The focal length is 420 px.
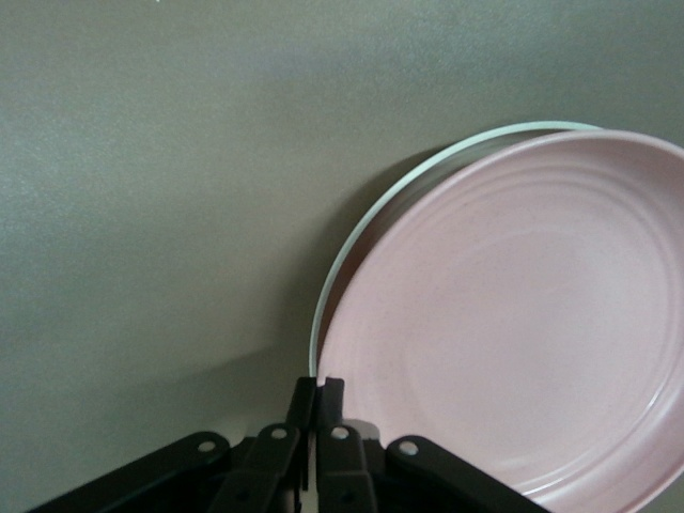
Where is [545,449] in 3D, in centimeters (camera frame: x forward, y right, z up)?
(20.4, 9.9, -9.3)

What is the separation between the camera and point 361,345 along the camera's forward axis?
171 mm

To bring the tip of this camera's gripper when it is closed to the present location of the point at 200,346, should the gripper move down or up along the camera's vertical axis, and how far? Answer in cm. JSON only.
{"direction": "up", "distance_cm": 2.3}

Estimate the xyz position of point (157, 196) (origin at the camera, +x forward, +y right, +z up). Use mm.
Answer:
(166, -76, 26)

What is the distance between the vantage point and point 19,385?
7.06 inches

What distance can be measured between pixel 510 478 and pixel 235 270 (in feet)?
0.545

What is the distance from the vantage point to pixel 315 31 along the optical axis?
0.158 m

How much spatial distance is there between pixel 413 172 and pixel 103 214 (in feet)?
0.420

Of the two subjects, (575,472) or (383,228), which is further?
(575,472)

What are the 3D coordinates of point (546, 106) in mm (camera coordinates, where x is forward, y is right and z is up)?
(183, 89, 69)

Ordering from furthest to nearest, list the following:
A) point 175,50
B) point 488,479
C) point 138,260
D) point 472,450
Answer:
point 472,450 > point 138,260 > point 175,50 > point 488,479

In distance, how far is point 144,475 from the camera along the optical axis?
0.328 ft

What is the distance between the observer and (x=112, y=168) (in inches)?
6.32

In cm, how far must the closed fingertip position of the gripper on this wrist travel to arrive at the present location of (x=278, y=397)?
4.5

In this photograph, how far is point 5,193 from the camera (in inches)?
6.17

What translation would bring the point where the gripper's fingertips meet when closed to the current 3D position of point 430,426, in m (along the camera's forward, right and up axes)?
(0.027, 0.050, -0.014)

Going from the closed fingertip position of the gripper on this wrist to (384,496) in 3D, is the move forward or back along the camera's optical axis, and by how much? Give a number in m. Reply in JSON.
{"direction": "back", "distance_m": 0.055}

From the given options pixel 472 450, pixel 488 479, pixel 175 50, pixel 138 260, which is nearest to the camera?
pixel 488 479

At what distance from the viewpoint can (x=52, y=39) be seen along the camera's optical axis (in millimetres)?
145

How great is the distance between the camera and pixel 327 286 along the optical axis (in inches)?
7.17

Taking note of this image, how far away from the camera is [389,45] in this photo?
16.4 centimetres

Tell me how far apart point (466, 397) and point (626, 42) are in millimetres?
173

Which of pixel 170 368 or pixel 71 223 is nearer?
pixel 71 223

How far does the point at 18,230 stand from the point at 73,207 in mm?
23

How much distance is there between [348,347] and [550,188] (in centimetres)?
10.2
